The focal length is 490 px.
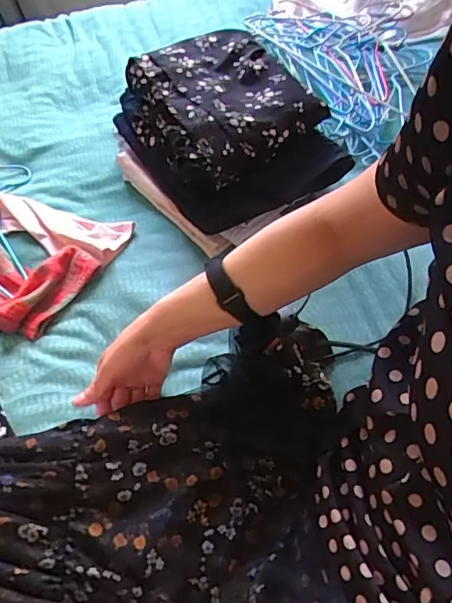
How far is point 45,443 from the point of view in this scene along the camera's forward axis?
1.727ft

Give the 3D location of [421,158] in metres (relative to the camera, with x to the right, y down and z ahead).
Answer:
(0.117, -0.086, 0.290)

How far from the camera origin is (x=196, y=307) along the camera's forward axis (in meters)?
0.513

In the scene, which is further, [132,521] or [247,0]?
[247,0]

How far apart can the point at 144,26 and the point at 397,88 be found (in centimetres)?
59.4

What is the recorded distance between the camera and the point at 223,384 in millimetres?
555

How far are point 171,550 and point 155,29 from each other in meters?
1.056

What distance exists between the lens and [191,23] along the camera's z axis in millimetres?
1116

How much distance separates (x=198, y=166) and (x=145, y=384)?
0.280m

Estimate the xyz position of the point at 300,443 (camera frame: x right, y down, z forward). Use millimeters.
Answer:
(82, 155, 546)

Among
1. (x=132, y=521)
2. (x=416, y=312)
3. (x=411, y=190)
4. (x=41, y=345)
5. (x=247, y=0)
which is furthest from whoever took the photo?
(x=247, y=0)

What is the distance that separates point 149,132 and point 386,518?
600 mm

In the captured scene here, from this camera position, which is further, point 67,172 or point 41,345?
point 67,172

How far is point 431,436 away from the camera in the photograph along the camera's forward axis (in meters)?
0.286

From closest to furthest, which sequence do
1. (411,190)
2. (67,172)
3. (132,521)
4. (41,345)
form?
1. (411,190)
2. (132,521)
3. (41,345)
4. (67,172)

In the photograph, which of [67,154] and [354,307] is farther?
[67,154]

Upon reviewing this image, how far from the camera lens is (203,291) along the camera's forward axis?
20.22 inches

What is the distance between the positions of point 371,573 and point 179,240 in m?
0.480

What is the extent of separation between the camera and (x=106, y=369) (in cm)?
52.7

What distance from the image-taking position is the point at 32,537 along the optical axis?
48.8 centimetres

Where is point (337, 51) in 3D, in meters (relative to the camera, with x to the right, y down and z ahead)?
(0.214, -0.480, 0.921)

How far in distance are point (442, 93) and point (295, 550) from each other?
0.411 metres

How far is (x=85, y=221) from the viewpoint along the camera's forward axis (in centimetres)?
75.6
